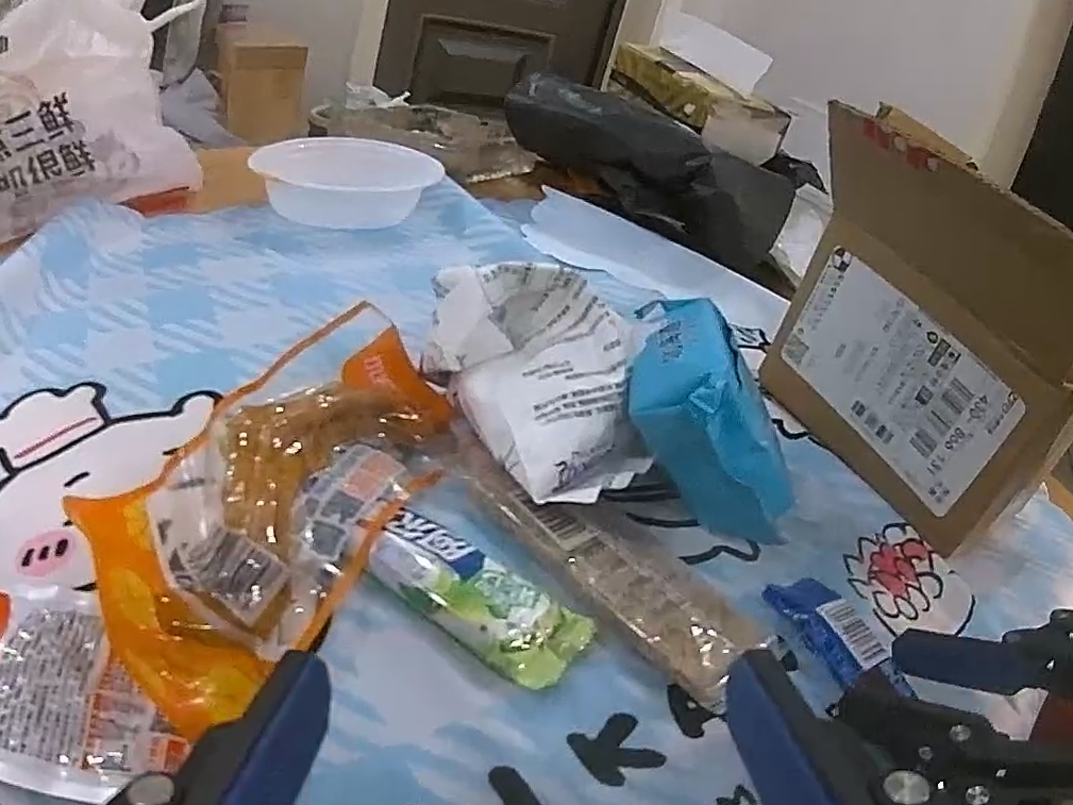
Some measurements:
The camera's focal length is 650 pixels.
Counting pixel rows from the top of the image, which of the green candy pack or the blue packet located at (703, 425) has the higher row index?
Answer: The green candy pack.
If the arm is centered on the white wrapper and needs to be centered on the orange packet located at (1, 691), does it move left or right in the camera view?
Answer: Left.
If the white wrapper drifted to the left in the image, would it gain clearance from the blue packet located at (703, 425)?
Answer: Yes.
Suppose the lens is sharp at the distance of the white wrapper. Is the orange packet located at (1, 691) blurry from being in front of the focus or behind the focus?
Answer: In front of the focus.
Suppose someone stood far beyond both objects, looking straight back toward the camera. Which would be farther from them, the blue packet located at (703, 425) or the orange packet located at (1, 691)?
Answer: The orange packet.
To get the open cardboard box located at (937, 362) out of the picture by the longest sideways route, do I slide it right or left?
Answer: Left.
